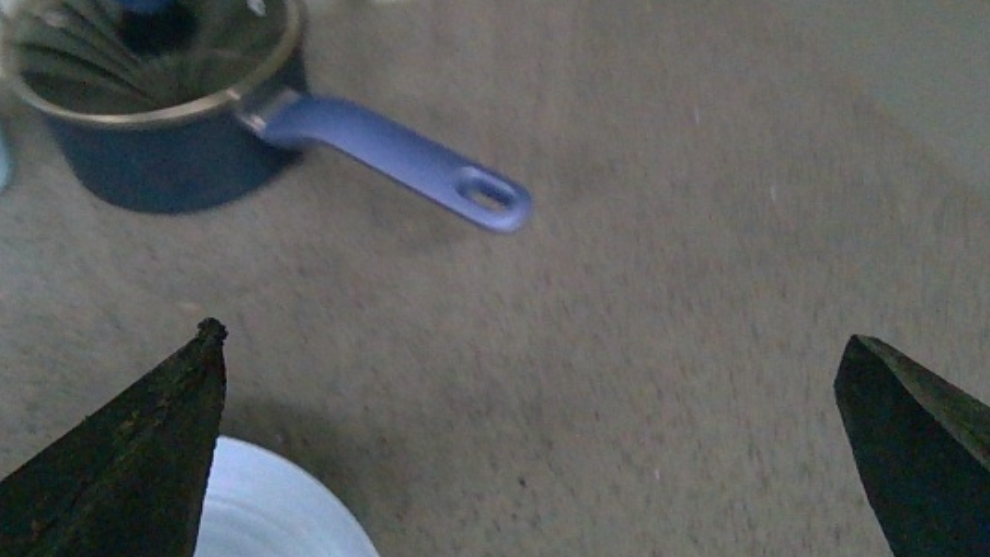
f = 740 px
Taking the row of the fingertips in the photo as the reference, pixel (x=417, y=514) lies below it.
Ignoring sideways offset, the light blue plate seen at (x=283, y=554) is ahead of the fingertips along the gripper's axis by 11.7 cm.
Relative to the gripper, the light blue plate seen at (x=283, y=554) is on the left.
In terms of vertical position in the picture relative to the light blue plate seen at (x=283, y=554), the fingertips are further up.
